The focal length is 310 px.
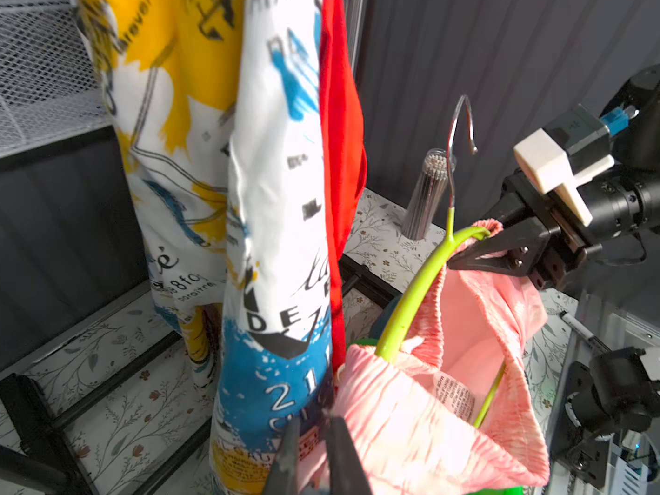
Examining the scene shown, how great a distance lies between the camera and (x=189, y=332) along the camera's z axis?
30.2cm

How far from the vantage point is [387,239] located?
798 millimetres

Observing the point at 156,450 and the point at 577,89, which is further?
the point at 577,89

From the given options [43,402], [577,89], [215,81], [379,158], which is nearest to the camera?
[215,81]

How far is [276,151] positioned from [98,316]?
65.3 cm

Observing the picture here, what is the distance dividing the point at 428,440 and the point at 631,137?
0.282m

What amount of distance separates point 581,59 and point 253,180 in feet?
2.366

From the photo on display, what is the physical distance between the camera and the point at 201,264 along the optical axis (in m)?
0.200

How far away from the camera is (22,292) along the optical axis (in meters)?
0.465

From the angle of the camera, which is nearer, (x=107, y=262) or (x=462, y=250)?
(x=462, y=250)

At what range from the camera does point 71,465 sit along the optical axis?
0.381 m

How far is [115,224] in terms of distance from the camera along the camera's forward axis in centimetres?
53.9

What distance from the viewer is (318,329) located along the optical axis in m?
0.122

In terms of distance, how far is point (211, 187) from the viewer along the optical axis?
4.97 inches

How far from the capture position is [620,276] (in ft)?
2.287

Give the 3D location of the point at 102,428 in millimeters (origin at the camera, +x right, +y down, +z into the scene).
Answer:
(-337, 250, 438)

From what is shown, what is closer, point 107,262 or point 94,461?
point 94,461

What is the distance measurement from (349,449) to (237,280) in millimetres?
62

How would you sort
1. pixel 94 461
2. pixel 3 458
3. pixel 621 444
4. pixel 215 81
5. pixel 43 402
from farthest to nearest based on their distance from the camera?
pixel 621 444, pixel 43 402, pixel 94 461, pixel 3 458, pixel 215 81

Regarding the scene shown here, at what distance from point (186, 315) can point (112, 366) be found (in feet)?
1.136

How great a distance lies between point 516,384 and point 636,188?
18.5 centimetres

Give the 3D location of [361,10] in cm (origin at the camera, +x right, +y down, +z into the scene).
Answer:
(7.1, -51.3, 74.7)

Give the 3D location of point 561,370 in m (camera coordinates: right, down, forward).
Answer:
(0.432, 0.216, 0.605)
